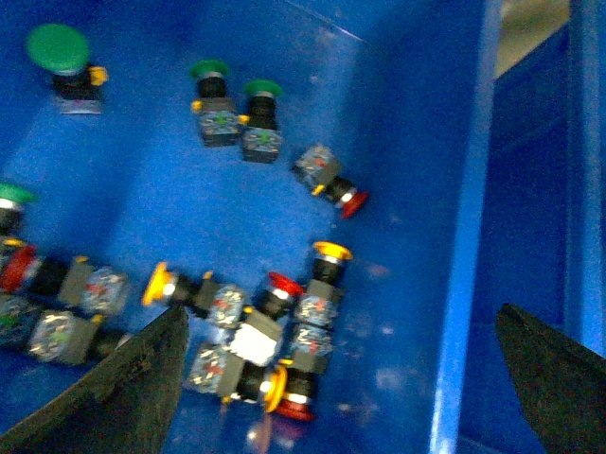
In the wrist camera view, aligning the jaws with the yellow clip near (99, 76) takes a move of 178mm left and 26mm up.
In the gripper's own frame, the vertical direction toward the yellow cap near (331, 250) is down.
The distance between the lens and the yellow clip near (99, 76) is 313mm.
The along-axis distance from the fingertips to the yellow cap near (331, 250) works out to 219mm.
